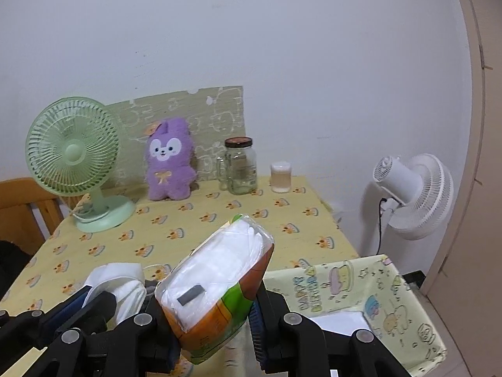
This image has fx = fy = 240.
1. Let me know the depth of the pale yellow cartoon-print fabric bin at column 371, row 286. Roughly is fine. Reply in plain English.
It's about 24 centimeters away.
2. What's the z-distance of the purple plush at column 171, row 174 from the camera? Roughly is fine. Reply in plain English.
Depth: 61 centimeters.
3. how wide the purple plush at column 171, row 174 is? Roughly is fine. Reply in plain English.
12 centimeters
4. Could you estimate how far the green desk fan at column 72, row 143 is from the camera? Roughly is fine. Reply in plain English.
Depth: 40 centimeters.
